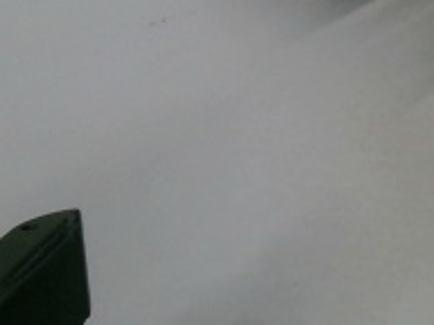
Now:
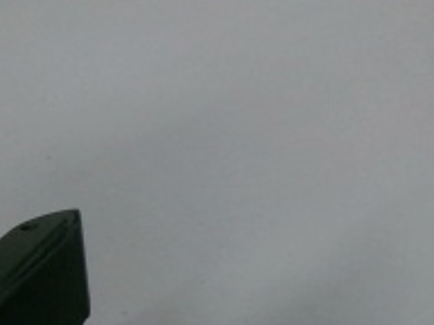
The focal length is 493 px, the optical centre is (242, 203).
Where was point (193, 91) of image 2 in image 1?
out of view
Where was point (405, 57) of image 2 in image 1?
[242, 250]
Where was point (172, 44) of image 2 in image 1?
out of view
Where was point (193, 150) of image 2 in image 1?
out of view
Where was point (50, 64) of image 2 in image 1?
out of view
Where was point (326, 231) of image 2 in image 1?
out of view
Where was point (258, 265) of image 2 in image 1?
out of view
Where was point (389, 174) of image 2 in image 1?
out of view
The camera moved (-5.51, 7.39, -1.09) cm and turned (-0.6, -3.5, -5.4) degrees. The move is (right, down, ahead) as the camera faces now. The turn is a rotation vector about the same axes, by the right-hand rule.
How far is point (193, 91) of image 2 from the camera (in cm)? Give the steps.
Same point in image 1: out of view, so can't triangulate
Estimated depth ≈ 17.4 cm
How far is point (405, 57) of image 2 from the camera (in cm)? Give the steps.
Same point in image 1: (242, 250)
Lens distortion: small
Corrected for the turn = (242, 250) rotated by (0.6, 3.5, 5.4) degrees = (268, 246)
Parallax in y = 246 − 57 = 189 px
Pixels from centre = 246 − 203 = 43 px
Depth = (focal length × move down − pixels from centre × move ahead) ÷ parallax = (493 × 7.39 − 43 × (-1.09)) ÷ 189 = (3643.27 − (-46.87)) ÷ 189 = 3690.14 ÷ 189 = 19.5 cm
